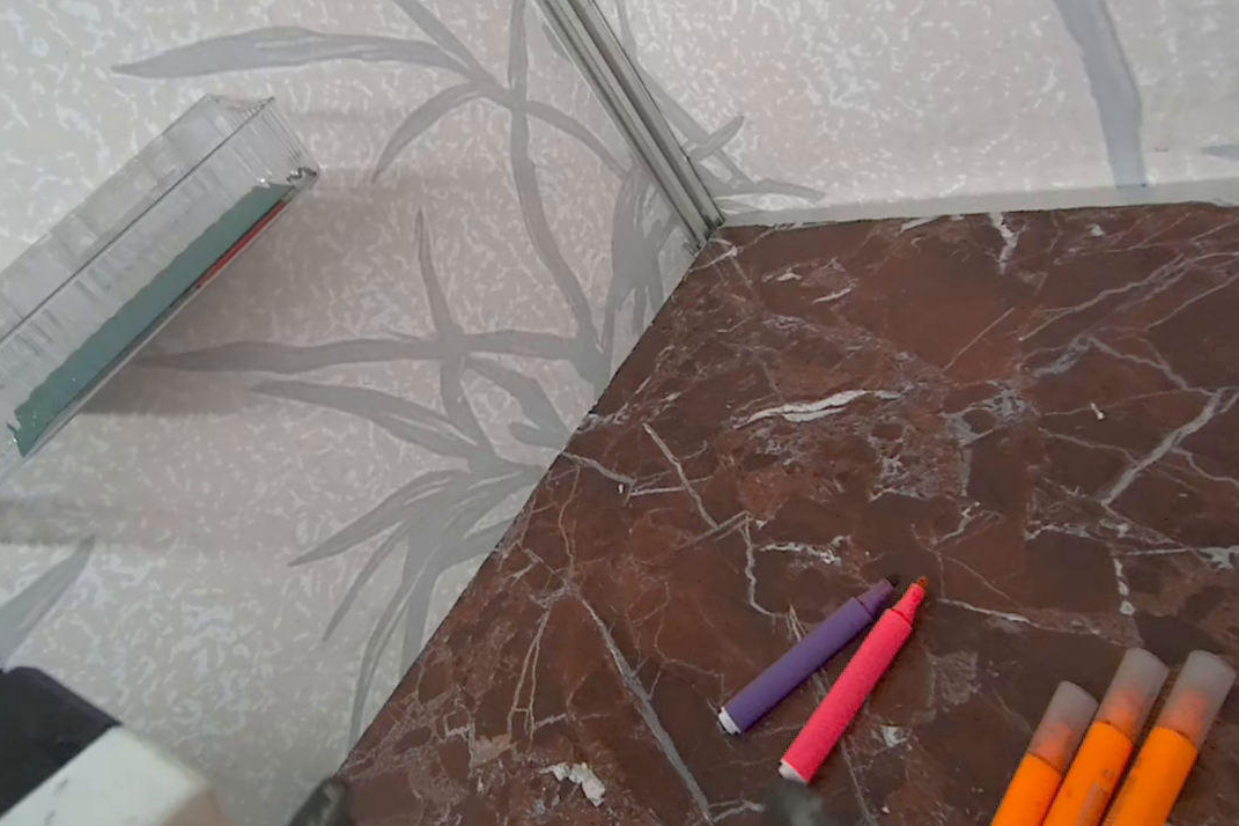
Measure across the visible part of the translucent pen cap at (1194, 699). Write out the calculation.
Real span ~ 3.4 cm
Opposite edges: (1178, 733), (1216, 656)
Span in pixels = sqrt((1216 - 1178)**2 + (733 - 656)**2) = 86 px
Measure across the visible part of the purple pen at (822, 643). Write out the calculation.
Real span ~ 11.8 cm
Opposite edges: (723, 727), (891, 586)
Span in pixels = sqrt((891 - 723)**2 + (727 - 586)**2) = 219 px
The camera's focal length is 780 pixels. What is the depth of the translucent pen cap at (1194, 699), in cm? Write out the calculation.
Depth = focal length * real span / span in pixels = 780 * 3.4 / 86 = 30.8 cm
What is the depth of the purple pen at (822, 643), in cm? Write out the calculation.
Depth = focal length * real span / span in pixels = 780 * 11.8 / 219 = 42.0 cm
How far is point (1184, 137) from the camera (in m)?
0.495
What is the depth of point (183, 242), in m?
0.488
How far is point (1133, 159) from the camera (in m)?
0.524
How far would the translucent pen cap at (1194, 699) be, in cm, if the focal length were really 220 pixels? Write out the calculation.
Depth = focal length * real span / span in pixels = 220 * 3.4 / 86 = 8.7 cm
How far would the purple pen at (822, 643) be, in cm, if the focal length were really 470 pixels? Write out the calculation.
Depth = focal length * real span / span in pixels = 470 * 11.8 / 219 = 25.3 cm
